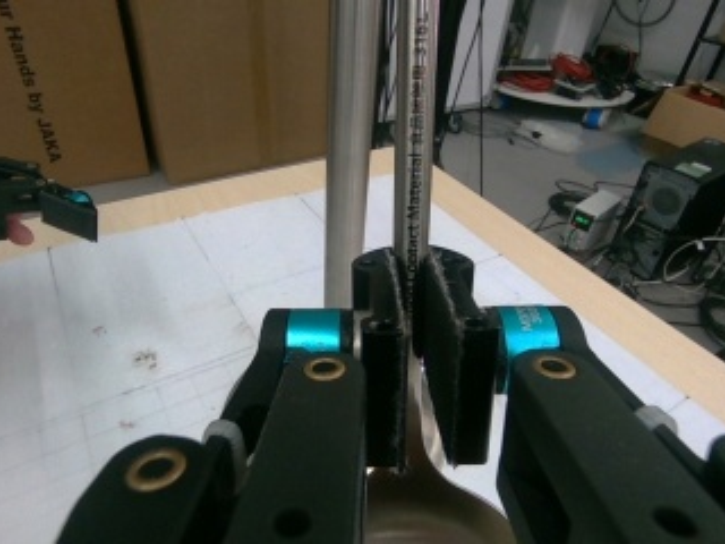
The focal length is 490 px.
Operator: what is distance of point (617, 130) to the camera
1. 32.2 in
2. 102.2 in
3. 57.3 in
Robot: 2. 102.2 in
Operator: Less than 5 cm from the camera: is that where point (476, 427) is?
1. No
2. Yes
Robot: 1. No
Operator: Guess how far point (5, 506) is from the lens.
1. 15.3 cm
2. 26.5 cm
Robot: 2. 26.5 cm
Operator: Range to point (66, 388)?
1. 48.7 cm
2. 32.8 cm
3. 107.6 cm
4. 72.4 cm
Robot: 2. 32.8 cm
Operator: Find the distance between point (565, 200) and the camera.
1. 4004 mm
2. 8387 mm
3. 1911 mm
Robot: 3. 1911 mm
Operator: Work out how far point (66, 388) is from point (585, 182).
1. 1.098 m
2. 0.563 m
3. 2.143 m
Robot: 3. 2.143 m
